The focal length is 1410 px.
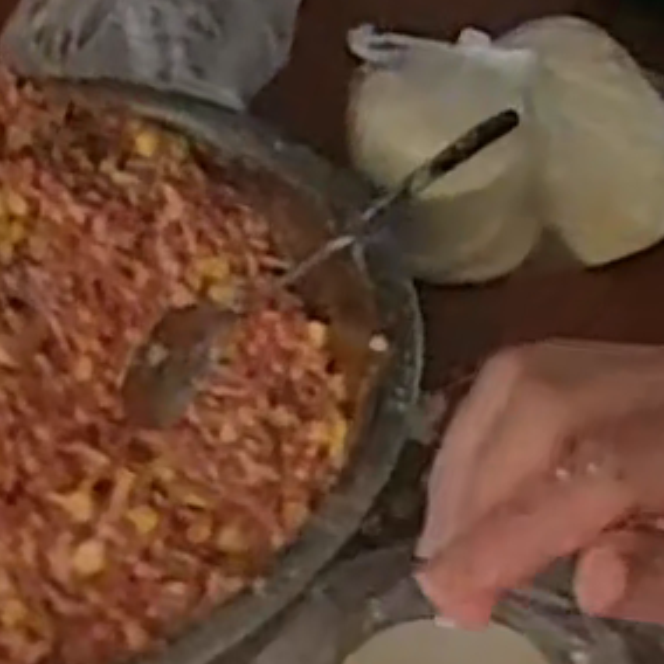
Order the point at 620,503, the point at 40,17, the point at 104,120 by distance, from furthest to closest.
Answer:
1. the point at 40,17
2. the point at 104,120
3. the point at 620,503

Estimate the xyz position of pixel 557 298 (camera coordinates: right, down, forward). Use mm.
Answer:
(98, -15, 605)

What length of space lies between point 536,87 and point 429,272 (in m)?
0.092

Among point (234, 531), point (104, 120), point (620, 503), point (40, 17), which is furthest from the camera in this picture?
point (40, 17)

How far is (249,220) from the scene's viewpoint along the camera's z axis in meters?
0.536

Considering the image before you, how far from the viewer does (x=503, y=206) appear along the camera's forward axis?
22.81 inches

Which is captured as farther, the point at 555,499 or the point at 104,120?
the point at 104,120

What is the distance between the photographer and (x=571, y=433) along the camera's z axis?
310mm

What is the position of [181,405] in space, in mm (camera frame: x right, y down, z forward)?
(-52, 25, 490)

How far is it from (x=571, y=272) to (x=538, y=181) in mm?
44

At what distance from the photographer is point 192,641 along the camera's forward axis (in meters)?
0.377

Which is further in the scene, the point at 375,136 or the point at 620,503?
the point at 375,136

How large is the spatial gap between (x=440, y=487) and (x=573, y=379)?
39 millimetres

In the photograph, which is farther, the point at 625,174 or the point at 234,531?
the point at 625,174

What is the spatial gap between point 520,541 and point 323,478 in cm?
18.0

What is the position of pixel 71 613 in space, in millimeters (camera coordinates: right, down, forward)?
(-79, 85, 434)

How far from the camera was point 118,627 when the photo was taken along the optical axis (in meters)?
0.428

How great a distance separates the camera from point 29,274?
1.568ft

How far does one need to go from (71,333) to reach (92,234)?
0.035 meters

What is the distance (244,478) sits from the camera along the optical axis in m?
0.466

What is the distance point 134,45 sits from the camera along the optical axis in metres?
0.699

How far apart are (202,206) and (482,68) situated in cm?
13.9

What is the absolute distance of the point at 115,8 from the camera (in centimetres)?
69.0
